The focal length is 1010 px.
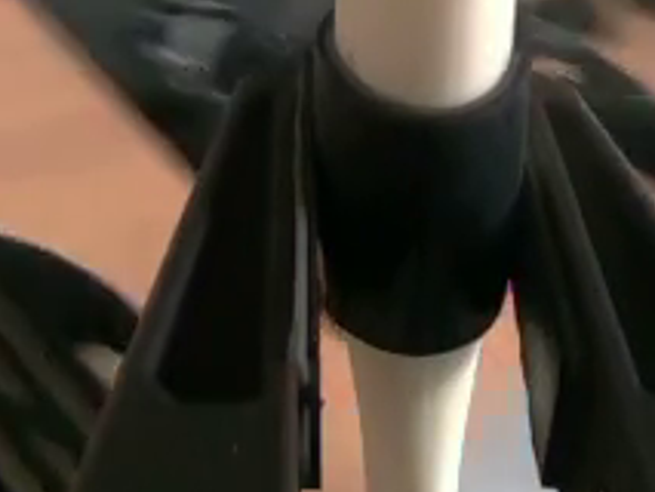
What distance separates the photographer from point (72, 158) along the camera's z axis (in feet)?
2.275

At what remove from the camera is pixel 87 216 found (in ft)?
2.170

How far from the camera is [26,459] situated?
261mm

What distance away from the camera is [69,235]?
0.638 m

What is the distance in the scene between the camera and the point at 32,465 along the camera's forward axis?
0.260m

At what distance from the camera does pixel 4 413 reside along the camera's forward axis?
267 millimetres

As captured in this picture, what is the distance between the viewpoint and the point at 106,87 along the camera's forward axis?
778 mm
